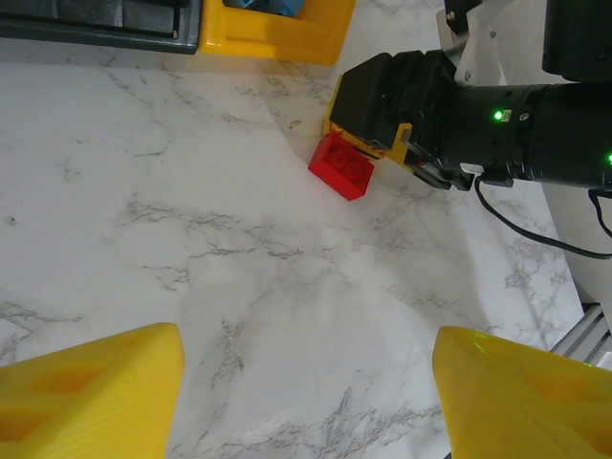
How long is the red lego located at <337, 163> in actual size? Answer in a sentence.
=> That's around 2.1 inches.
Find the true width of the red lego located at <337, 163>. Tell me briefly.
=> Around 1.4 inches, I'd say.
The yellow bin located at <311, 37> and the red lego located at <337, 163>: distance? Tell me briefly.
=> About 3.8 inches.
